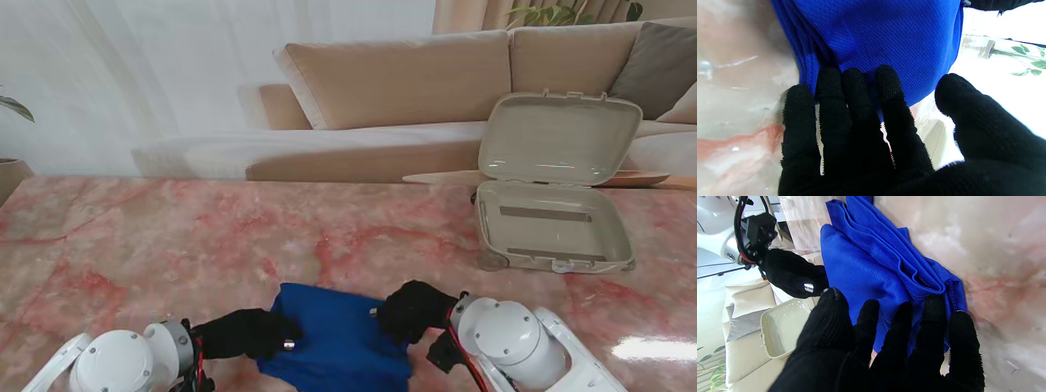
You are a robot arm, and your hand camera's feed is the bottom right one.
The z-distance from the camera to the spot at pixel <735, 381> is 0.461 m.
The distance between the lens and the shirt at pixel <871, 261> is 0.160 m.
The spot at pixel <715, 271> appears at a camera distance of 1.400 m.
